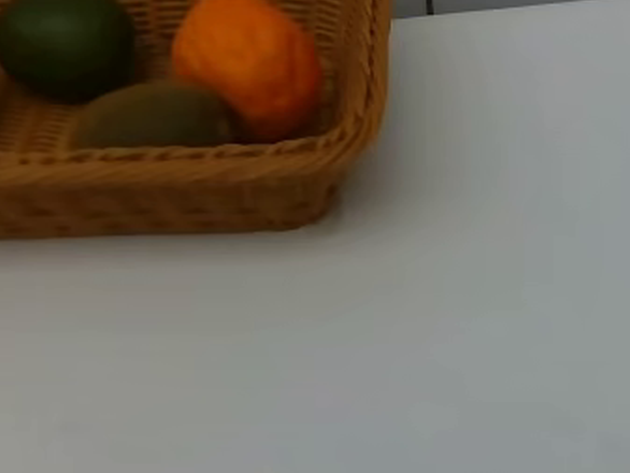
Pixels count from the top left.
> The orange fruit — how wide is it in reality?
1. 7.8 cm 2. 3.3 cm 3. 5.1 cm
1.
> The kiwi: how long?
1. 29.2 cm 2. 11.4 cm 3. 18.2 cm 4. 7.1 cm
4.
